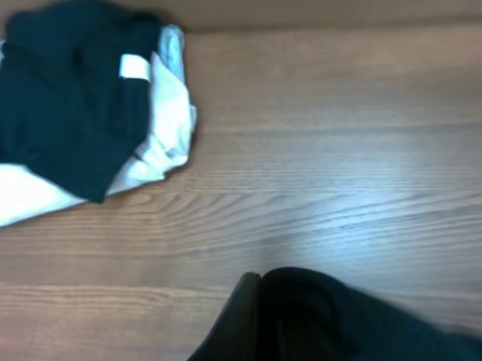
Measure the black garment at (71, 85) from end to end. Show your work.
Real size ≈ 23.4 cm
Endpoints: (41, 176), (101, 0)
Size in the image = √((101 − 41)² + (176 − 0)²) = 186 px
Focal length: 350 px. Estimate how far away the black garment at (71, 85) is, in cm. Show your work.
Distance from the camera = focal length × real size / size in the image = 350 × 23.4 / 186 = 44.0 cm
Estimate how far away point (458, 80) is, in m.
0.494
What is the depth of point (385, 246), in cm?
44.7
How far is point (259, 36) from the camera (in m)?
0.534
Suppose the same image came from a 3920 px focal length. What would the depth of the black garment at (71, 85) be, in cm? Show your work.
Distance from the camera = focal length × real size / size in the image = 3920 × 23.4 / 186 = 493.2 cm
